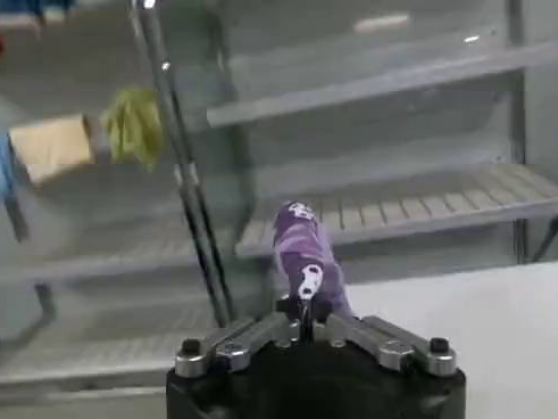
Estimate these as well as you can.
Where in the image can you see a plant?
Not in this picture
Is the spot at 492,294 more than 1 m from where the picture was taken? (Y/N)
N
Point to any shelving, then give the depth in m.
405,216, 1.02 m
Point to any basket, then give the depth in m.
Basket not visible
